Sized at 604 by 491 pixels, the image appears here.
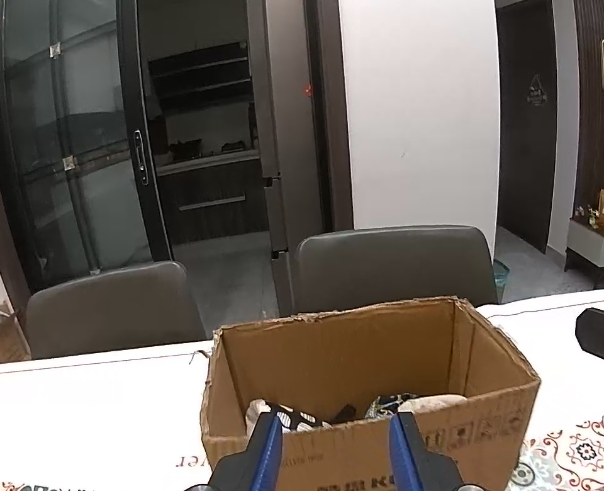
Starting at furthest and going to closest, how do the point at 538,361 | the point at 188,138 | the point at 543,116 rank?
the point at 188,138 > the point at 543,116 > the point at 538,361

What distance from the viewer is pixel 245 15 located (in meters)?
2.94

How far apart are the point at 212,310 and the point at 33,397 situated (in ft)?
6.02

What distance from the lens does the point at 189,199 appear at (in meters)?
3.31

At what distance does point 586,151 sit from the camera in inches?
80.66

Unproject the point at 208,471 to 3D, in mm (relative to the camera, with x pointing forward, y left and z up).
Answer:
(351, 105, -233)

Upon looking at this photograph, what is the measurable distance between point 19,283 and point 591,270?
3.25m

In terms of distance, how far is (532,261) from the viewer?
2.50m

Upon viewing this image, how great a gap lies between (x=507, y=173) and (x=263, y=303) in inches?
97.20

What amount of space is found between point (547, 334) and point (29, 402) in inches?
33.24

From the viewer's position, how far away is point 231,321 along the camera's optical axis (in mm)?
2164

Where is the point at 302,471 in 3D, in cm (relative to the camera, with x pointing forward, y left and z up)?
(21.3, 0.2, -14.0)

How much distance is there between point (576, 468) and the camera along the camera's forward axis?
27.4 centimetres

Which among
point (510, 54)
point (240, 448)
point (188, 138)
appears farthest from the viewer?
point (188, 138)

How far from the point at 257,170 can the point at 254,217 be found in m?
0.41

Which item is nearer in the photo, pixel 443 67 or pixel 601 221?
pixel 443 67

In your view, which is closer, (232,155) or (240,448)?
(240,448)

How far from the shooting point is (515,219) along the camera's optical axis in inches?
121.03

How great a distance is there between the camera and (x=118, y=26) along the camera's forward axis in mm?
1197

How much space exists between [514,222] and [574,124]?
1187 millimetres

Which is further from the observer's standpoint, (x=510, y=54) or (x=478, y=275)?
(x=510, y=54)

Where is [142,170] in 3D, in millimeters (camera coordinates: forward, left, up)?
(1389, 609, 307)

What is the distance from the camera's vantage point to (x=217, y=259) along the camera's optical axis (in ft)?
10.31
